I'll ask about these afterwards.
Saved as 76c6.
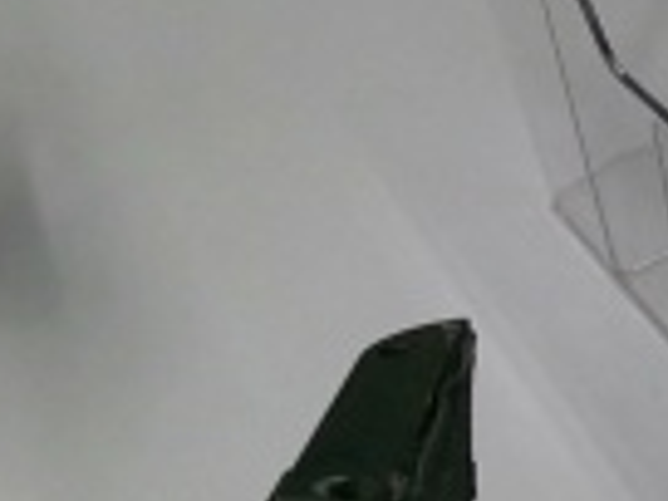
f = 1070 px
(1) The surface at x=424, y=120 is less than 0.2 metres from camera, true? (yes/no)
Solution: no
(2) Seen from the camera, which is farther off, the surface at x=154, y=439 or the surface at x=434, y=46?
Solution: the surface at x=434, y=46
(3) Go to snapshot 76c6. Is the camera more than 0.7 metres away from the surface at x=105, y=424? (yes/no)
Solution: no
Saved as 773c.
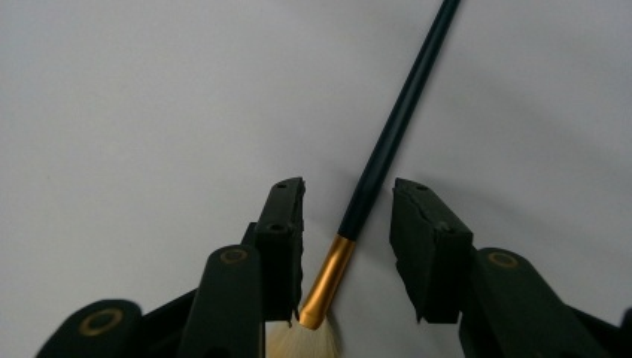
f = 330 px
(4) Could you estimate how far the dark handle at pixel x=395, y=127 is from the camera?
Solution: roughly 0.116 metres
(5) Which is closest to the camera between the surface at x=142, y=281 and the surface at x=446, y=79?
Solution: the surface at x=446, y=79
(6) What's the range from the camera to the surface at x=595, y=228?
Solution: roughly 0.102 metres
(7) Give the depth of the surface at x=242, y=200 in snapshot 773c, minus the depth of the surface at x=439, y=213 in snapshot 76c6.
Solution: -0.195 metres
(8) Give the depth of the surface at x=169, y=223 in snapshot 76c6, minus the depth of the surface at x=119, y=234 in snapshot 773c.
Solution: 0.228 metres
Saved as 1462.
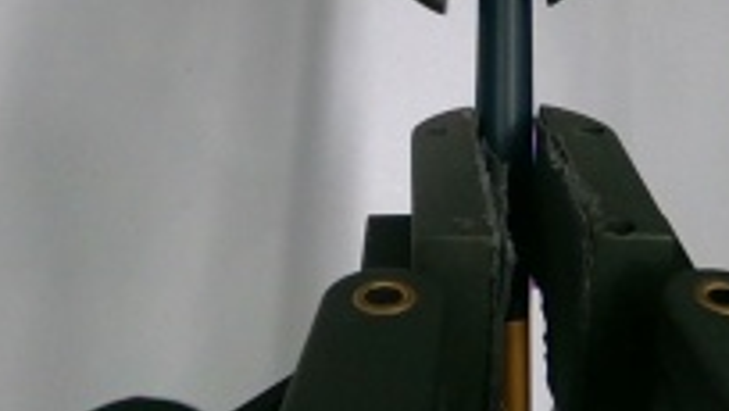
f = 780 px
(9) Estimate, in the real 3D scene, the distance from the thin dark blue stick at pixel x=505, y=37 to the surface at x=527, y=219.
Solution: roughly 0.022 metres
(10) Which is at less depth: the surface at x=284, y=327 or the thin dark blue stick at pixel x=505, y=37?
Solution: the thin dark blue stick at pixel x=505, y=37
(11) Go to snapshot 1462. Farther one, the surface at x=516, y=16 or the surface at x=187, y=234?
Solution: the surface at x=187, y=234
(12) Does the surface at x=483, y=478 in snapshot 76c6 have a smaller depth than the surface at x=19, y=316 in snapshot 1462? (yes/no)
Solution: no
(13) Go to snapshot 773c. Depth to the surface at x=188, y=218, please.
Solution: roughly 0.137 metres
